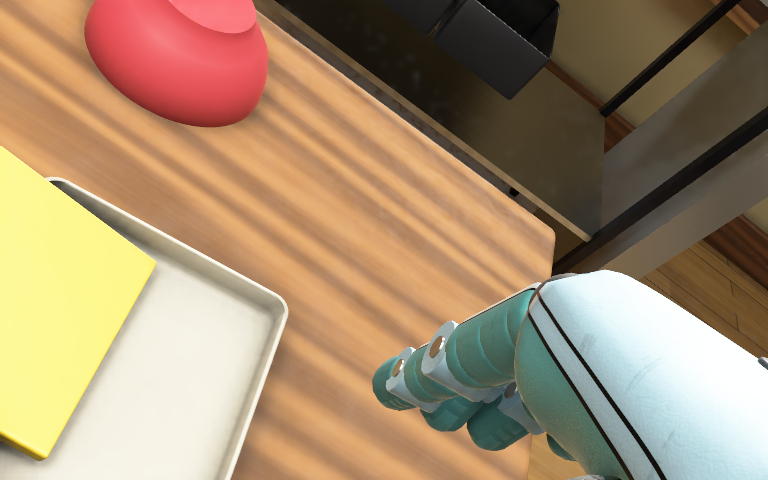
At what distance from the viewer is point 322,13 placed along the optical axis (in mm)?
1446

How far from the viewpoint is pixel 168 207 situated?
0.565 m

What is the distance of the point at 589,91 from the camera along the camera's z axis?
2583 millimetres

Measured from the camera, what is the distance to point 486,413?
218 mm

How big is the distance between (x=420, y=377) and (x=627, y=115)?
263.5 cm

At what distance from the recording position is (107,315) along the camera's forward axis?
468 millimetres

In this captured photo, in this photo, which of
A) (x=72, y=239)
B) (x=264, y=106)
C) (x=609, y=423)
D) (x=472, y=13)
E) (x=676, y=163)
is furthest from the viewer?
(x=676, y=163)

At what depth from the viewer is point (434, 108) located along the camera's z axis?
1.484 meters

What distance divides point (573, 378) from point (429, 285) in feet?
1.886

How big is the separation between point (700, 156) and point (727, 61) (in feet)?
1.347

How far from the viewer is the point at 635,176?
168.8 cm

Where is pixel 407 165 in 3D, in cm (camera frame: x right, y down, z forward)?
(2.6, -8.3, 77.5)

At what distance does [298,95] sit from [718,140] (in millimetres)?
1079

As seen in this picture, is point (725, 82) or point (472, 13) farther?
point (725, 82)

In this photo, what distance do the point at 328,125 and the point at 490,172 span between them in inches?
60.04

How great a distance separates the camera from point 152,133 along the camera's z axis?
598 millimetres

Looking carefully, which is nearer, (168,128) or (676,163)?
(168,128)

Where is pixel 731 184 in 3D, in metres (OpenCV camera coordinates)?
(0.674, -0.108, 1.358)

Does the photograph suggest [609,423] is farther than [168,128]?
No

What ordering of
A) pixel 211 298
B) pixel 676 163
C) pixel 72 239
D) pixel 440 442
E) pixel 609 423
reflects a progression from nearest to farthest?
pixel 609 423 < pixel 72 239 < pixel 211 298 < pixel 440 442 < pixel 676 163

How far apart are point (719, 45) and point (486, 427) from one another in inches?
99.16

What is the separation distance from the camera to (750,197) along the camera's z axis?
1366 millimetres

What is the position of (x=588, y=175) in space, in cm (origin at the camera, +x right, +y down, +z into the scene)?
(49.9, -15.7, 170.6)
